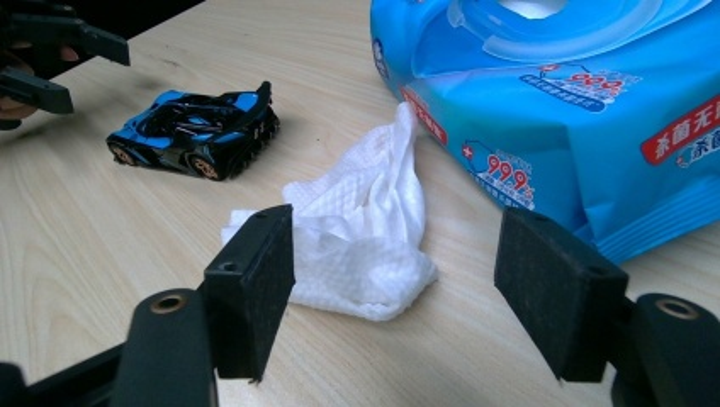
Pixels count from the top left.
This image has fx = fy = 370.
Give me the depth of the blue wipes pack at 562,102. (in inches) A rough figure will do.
5 in
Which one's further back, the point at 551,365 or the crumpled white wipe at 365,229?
the crumpled white wipe at 365,229
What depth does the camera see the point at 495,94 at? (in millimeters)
143 mm
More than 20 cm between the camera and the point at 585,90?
nope
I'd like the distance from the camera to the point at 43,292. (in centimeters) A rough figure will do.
21 cm
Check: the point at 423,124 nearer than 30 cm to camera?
yep
